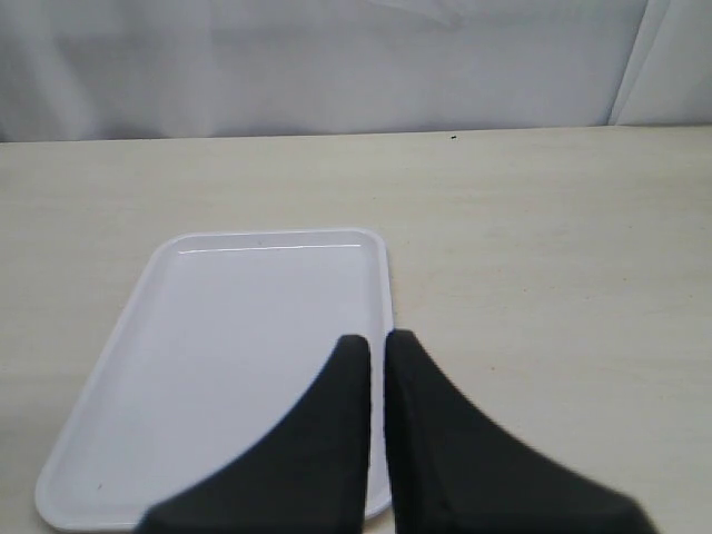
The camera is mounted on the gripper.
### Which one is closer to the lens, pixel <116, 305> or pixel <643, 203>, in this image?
pixel <116, 305>

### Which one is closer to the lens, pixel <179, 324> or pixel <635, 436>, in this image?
pixel <635, 436>

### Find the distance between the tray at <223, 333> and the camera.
37.9cm

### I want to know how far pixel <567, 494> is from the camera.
5.7cm

